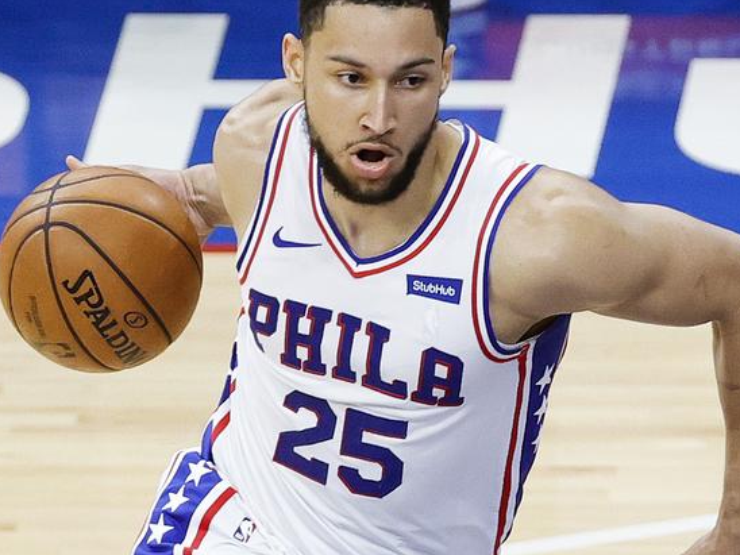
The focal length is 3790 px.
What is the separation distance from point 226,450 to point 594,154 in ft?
26.1

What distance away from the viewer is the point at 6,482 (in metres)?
11.7

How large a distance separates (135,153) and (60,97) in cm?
135

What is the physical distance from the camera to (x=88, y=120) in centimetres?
1708

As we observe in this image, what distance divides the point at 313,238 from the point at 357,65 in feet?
2.41

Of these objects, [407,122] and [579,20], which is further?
[579,20]

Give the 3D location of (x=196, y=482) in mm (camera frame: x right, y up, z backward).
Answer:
(-387, -458, -8452)

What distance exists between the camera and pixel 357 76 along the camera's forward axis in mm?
7157

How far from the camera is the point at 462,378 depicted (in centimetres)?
754

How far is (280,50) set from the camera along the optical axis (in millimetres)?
18220

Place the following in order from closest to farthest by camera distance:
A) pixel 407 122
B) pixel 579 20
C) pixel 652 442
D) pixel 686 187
pixel 407 122
pixel 652 442
pixel 686 187
pixel 579 20

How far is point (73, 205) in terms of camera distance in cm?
878

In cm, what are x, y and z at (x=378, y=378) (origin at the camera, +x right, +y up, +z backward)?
(2, -20, -761)

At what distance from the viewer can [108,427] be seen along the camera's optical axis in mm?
12334

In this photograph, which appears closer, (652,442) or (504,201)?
(504,201)

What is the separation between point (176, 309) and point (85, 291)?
0.23 m

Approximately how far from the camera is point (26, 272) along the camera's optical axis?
8663mm

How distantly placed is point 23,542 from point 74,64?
24.5 feet

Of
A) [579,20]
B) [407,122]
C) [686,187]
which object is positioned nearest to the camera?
[407,122]

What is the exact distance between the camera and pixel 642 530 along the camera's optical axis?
36.6 feet

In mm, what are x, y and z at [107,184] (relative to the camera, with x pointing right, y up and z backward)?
(-614, 218, -8843)

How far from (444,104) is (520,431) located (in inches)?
374
